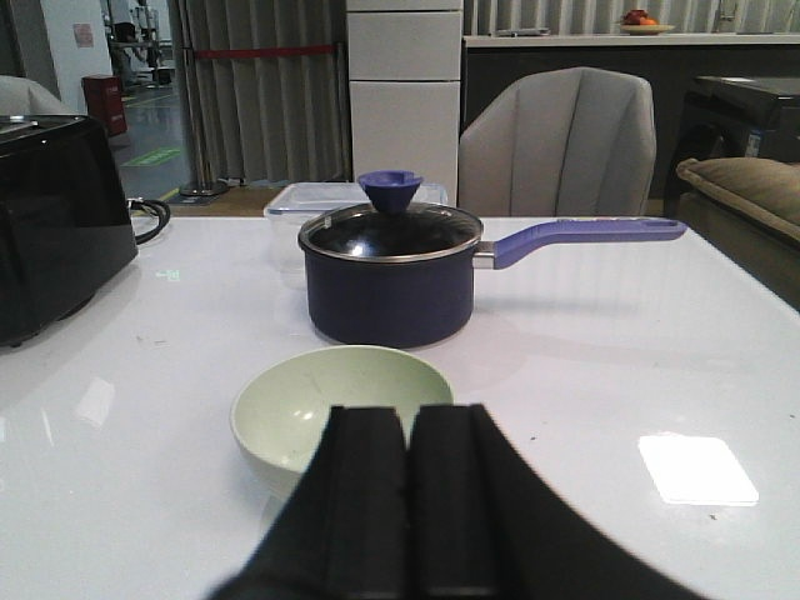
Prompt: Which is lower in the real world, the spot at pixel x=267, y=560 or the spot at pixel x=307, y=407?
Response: spot at pixel x=307, y=407

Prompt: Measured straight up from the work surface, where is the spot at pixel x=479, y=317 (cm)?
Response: 0.0

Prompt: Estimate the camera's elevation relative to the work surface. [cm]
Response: 27.0

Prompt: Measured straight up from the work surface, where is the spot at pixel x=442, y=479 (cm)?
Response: 20.7

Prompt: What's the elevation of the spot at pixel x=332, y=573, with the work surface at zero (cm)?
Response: 21.2

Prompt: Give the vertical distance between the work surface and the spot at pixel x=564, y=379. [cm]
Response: 0.0

